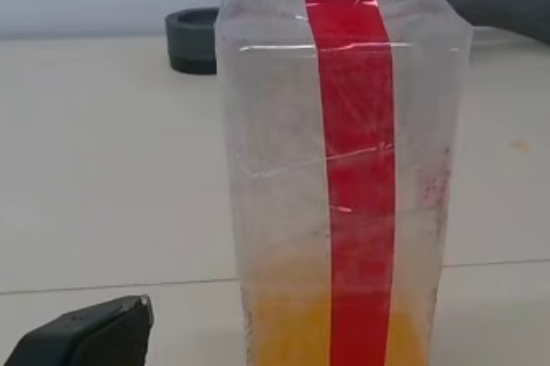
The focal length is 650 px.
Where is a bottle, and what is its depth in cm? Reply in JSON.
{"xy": [342, 53], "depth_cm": 10.6}
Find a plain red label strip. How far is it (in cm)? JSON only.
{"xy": [345, 18], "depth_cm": 10.8}
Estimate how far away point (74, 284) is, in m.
0.269
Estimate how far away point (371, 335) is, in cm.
13.5
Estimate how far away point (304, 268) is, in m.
0.126
